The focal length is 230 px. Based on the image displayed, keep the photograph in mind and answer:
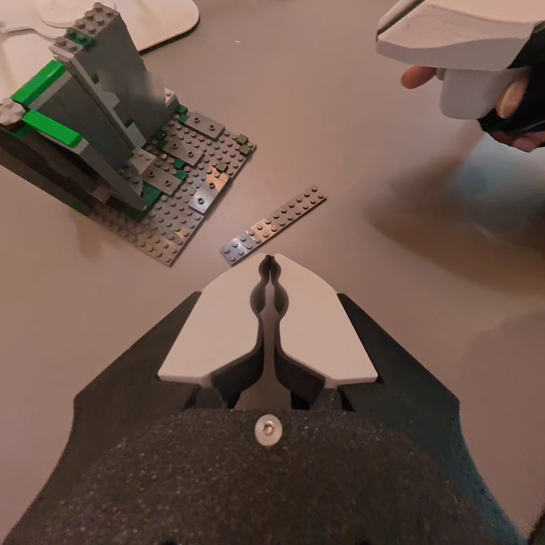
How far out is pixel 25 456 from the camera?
14.3 cm

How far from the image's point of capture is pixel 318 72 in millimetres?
227

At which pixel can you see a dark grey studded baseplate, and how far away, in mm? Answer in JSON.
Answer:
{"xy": [182, 218], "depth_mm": 180}

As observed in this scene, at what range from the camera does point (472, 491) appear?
0.146 ft

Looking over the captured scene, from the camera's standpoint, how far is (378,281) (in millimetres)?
173

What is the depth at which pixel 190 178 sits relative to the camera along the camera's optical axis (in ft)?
0.622

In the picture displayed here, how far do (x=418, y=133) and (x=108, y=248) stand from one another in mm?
284

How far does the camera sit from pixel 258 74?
0.226 meters

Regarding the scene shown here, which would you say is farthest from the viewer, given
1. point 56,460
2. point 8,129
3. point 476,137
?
point 476,137

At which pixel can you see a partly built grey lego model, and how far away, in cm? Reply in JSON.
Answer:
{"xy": [97, 117], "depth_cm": 15.5}

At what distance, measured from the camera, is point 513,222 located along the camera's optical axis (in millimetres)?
185

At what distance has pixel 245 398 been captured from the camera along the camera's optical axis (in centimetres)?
15.2

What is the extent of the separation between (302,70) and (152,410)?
296mm

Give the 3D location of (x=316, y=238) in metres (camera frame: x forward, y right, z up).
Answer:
(0.182, 0.035, 0.027)

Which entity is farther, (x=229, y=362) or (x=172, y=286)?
(x=172, y=286)

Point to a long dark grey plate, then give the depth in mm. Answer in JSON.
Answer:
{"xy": [274, 224], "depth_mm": 183}

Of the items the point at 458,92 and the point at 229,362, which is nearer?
the point at 229,362

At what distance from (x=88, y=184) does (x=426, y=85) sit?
31.1 centimetres

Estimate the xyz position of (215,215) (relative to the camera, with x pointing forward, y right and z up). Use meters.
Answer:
(0.187, -0.046, 0.047)

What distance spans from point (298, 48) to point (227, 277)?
0.892 ft
